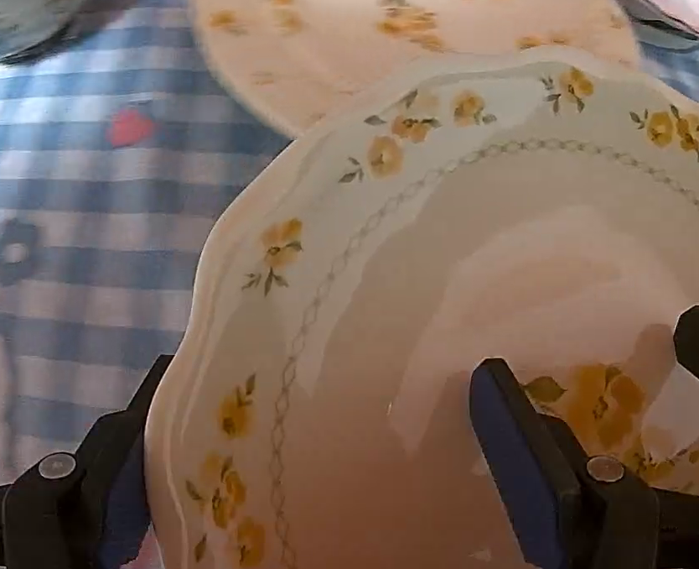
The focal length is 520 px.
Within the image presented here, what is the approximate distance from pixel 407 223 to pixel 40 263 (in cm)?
14.0

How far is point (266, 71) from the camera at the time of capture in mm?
167

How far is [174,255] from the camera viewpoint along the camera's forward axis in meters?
0.178

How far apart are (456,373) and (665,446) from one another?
0.069 m

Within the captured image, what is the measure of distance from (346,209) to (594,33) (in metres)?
0.176

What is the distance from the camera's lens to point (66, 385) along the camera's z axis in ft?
0.520

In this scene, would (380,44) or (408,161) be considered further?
(380,44)

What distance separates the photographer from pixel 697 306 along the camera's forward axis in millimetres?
123

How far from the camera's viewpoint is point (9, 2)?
0.452 feet

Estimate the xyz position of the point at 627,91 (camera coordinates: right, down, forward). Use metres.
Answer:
(0.080, -0.053, 0.124)

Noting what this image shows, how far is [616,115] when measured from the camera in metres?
0.128

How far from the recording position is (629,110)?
0.127 metres

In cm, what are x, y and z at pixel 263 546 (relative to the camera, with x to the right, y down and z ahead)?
(-1.7, 5.5, 9.8)

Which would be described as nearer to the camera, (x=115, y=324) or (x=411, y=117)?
(x=411, y=117)

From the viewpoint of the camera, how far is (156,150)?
7.51 inches

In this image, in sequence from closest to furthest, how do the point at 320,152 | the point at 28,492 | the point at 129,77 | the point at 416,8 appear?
1. the point at 28,492
2. the point at 320,152
3. the point at 129,77
4. the point at 416,8

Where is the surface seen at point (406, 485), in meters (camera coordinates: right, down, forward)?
(0.014, 0.048, 0.116)

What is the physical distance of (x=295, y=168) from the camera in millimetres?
102

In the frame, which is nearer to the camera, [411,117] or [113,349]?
[411,117]

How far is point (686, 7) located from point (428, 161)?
0.991 ft

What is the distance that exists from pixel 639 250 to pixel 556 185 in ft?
0.113

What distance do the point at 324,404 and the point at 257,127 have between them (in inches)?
5.07

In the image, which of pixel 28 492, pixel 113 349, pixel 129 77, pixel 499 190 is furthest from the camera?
pixel 129 77
